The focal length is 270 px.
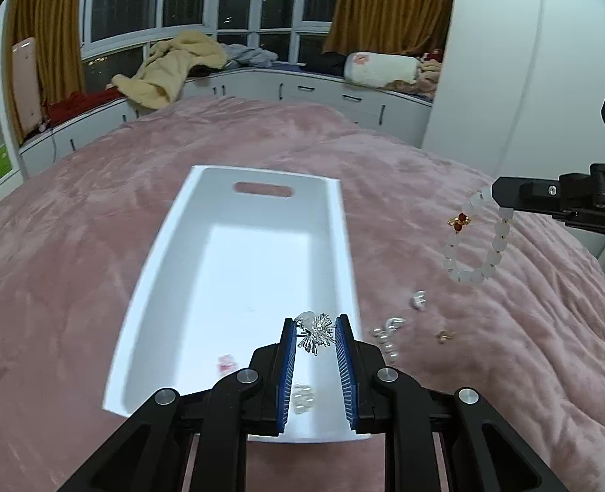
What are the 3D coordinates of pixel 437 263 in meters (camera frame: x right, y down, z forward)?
(0.209, 0.025, 0.378)

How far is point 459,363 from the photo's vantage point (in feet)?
0.847

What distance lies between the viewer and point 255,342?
27.5 centimetres

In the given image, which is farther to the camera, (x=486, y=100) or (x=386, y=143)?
(x=486, y=100)

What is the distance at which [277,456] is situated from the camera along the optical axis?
190 mm

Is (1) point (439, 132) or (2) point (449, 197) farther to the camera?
(1) point (439, 132)

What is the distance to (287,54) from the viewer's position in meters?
2.128

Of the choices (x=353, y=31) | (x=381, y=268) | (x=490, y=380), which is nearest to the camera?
(x=490, y=380)

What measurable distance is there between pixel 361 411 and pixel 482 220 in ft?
1.779

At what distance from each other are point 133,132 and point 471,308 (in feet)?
3.478

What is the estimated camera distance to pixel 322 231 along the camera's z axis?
0.317 meters

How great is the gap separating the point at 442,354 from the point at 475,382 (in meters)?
0.057

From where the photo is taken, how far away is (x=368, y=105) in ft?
4.875

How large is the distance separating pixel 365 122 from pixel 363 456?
1.734 metres

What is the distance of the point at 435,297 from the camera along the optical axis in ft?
1.090

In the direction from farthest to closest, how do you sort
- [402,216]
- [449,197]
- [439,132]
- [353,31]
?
[353,31] → [439,132] → [449,197] → [402,216]

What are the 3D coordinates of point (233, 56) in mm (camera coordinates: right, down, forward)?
(-545, -1473, 1656)

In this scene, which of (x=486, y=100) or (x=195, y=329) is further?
(x=486, y=100)

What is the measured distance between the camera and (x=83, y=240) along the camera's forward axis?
323 mm

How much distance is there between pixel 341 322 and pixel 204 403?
0.066 meters

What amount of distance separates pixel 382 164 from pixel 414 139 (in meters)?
1.070

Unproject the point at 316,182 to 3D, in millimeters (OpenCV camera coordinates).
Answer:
(18, -80, 334)

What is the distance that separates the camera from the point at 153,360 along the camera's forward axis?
0.190 meters
